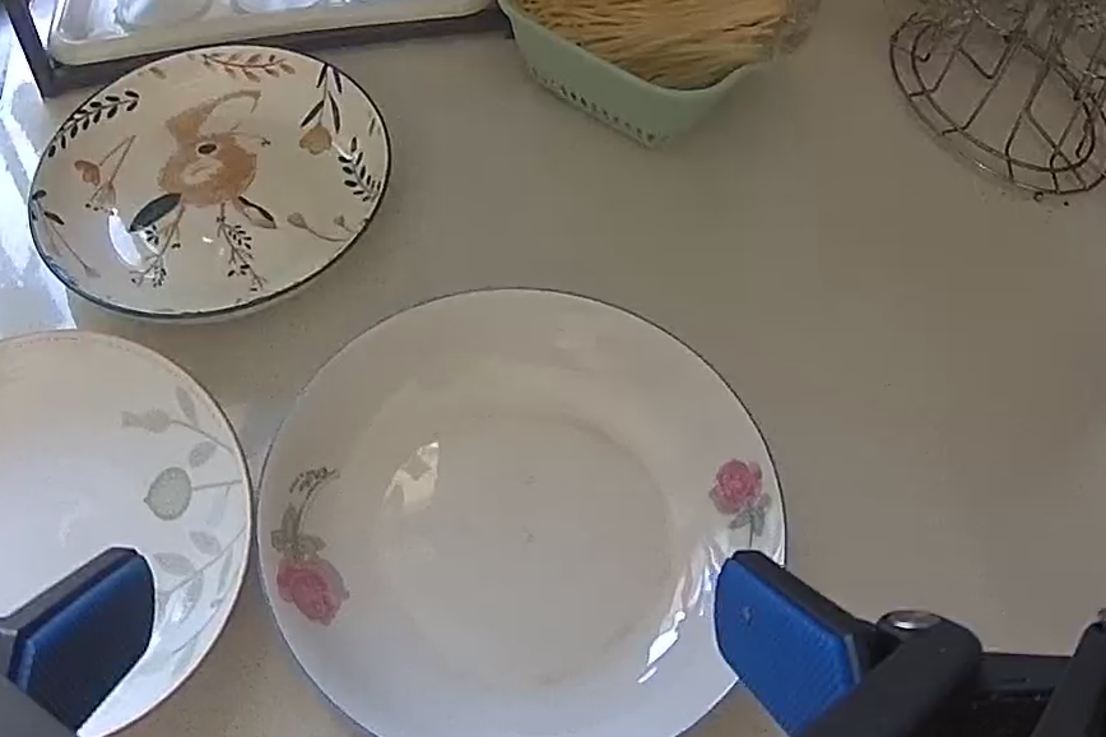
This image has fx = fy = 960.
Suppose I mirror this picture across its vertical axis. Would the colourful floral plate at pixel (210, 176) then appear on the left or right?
right
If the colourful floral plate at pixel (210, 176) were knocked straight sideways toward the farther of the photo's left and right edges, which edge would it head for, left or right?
right
